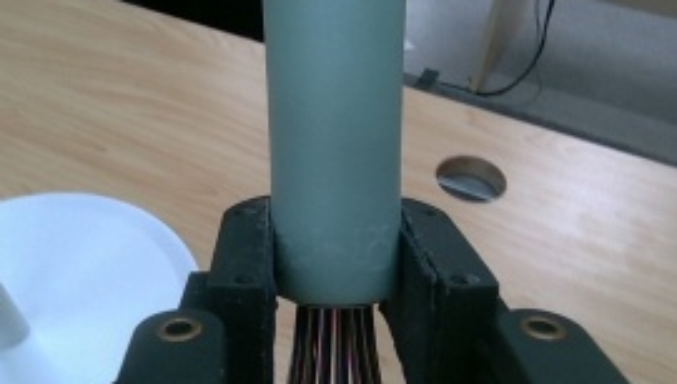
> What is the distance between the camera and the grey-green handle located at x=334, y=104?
Approximately 8.6 cm.
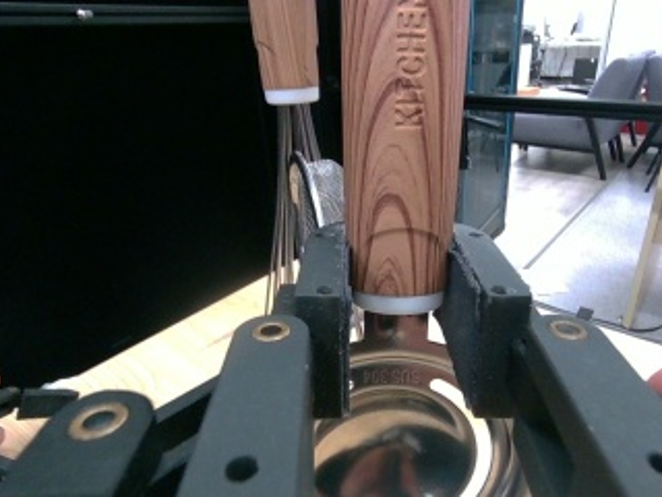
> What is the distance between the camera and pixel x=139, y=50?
Approximately 108.3 cm.
